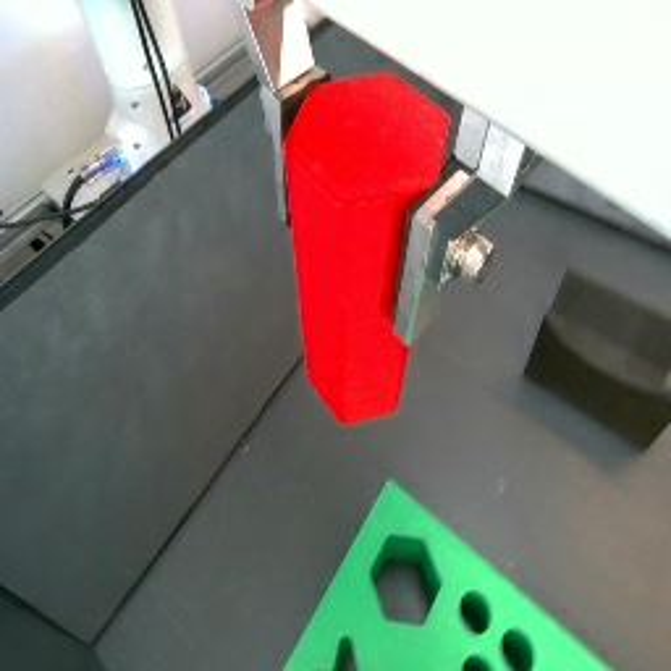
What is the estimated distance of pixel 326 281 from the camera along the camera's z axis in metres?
0.13

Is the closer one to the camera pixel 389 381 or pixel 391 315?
pixel 391 315

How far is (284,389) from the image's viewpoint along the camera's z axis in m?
0.46

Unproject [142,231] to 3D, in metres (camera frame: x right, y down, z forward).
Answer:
(-0.175, -0.076, 0.388)

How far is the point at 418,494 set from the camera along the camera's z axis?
0.39m

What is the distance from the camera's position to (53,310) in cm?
34.5

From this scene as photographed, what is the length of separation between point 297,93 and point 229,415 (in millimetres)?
328

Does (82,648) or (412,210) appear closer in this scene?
(412,210)

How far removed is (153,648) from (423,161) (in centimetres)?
37.9

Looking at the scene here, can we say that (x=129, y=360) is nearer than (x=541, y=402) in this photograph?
Yes

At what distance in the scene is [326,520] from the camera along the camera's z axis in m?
0.39

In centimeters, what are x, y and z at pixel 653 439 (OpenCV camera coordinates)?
(30.0, 7.0, 37.4)

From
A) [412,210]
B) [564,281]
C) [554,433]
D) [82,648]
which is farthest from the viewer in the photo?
[564,281]

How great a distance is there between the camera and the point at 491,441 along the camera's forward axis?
1.340 ft

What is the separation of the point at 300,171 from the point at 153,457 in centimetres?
33.1

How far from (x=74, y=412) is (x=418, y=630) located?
31.0cm

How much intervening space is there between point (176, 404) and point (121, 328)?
0.07 metres

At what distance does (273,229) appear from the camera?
0.46 metres

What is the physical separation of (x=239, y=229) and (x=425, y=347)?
22.9 centimetres

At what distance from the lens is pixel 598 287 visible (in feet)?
1.45

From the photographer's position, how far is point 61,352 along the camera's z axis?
347 millimetres

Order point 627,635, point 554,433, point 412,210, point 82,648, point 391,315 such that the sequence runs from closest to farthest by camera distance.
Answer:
point 412,210 → point 391,315 → point 627,635 → point 82,648 → point 554,433

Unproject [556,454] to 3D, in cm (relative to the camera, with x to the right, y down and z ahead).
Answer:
(22.3, 8.5, 39.6)
